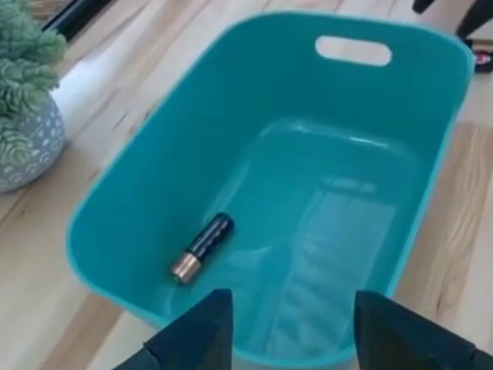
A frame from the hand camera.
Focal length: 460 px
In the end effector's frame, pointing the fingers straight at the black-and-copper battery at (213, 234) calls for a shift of 3.3 cm to the left and 3.7 cm down.
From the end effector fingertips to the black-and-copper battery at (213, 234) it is 17.1 cm.
